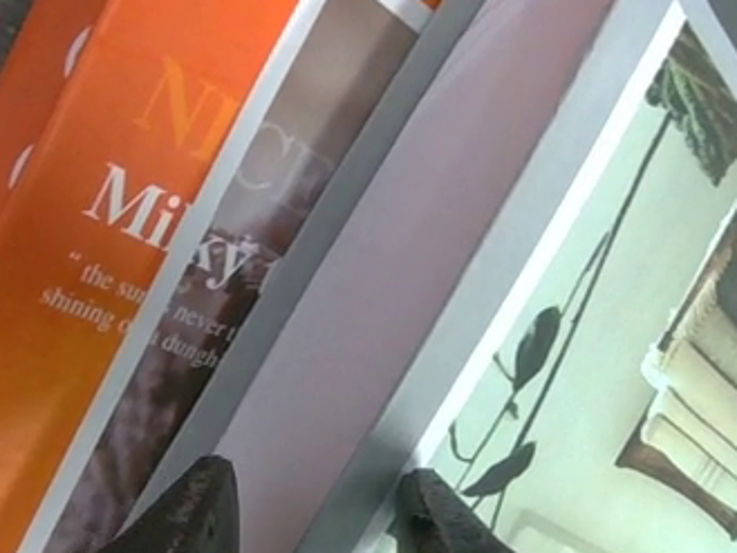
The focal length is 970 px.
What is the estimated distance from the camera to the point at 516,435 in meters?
0.162

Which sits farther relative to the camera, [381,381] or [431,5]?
[431,5]

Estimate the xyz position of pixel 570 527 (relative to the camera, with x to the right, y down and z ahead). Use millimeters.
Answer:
(38, 47, 181)

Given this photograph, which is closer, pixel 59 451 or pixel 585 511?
pixel 59 451

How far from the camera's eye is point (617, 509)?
188 mm

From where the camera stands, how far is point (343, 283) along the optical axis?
167 mm

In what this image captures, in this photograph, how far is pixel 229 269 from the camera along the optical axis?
166 mm

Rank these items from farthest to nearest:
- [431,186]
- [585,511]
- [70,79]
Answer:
[585,511]
[431,186]
[70,79]

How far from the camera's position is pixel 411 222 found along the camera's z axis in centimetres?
16.1

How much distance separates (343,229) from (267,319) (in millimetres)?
21

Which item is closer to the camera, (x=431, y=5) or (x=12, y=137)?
(x=12, y=137)

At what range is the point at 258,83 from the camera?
15.9cm

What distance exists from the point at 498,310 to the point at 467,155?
2.6cm

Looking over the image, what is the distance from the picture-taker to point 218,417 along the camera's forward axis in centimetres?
17.2

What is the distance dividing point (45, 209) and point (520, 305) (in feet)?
0.242

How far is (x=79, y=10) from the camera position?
0.146m

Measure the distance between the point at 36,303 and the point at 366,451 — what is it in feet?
0.182

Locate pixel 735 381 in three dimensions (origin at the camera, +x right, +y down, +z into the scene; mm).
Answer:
(74, 22, 198)

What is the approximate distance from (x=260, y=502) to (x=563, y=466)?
0.057m

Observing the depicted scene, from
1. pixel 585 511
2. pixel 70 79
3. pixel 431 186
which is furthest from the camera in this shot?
pixel 585 511

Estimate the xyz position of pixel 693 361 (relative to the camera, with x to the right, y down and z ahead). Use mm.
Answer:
(62, 17, 188)

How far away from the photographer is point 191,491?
122mm
